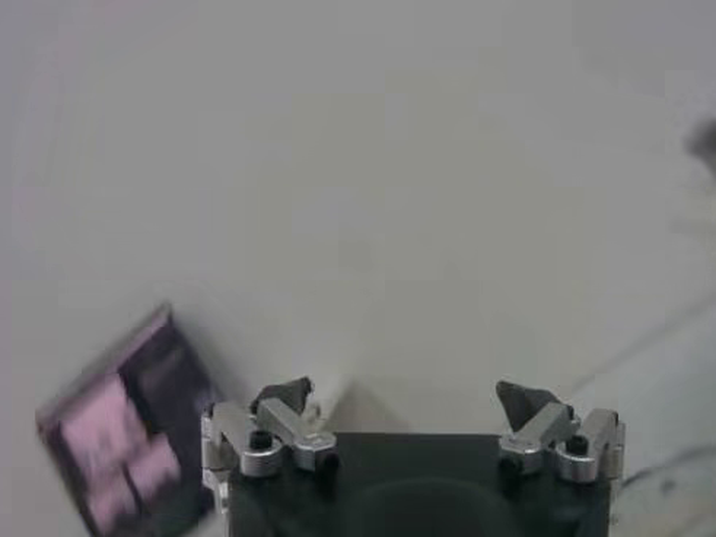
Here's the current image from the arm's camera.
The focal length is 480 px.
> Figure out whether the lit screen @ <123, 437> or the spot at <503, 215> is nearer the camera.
spot at <503, 215>
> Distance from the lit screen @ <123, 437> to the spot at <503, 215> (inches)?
26.9
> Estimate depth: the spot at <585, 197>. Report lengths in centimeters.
60.3
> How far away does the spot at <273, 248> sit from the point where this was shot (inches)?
28.9
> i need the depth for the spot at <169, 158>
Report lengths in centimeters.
76.9
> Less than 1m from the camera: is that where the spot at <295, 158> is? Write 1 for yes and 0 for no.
1
